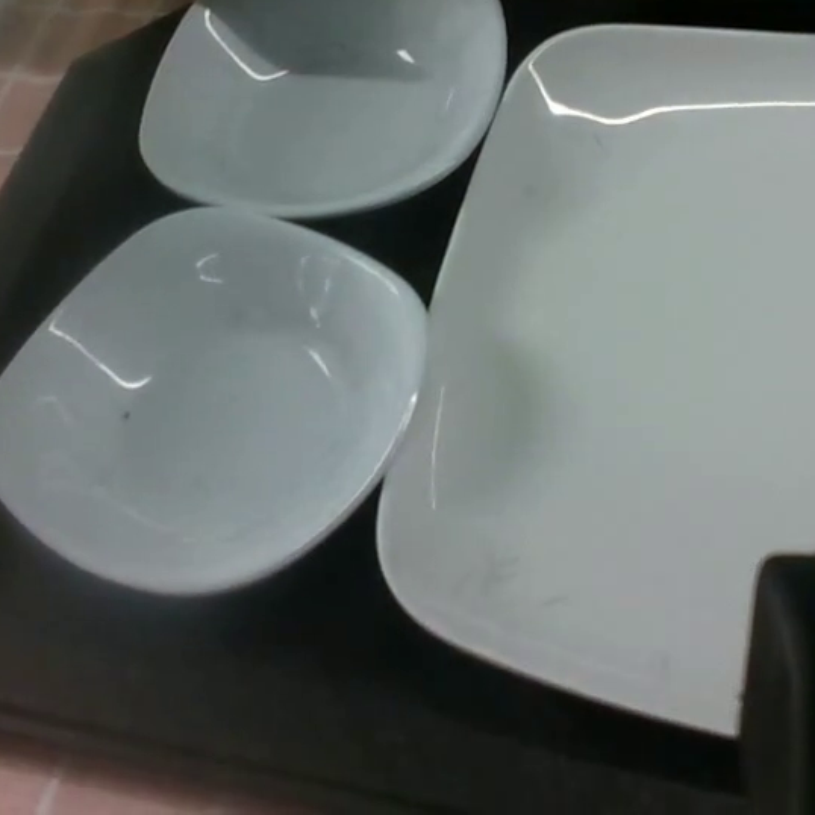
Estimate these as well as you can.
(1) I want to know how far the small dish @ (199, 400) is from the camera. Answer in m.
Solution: 0.457 m
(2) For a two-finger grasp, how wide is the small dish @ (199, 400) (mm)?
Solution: 132 mm
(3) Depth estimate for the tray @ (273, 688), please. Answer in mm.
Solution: 394 mm
